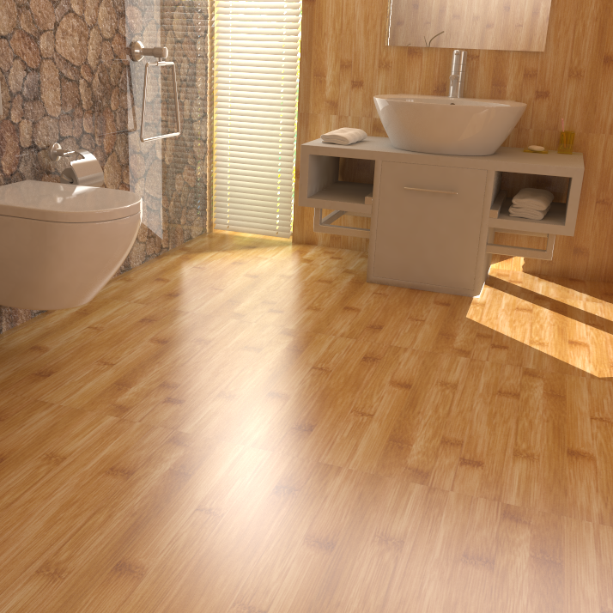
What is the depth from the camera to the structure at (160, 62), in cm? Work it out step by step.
Edges: (137, 40), (148, 141)
Actual size across the view ≈ 42.0 cm
Apparent size = sqrt((148 - 137)^2 + (141 - 40)^2) = 102 px
Focal length ≈ 760 px
Distance from the camera = focal length * actual size / apparent size = 760 * 42.0 / 102 = 312.9 cm
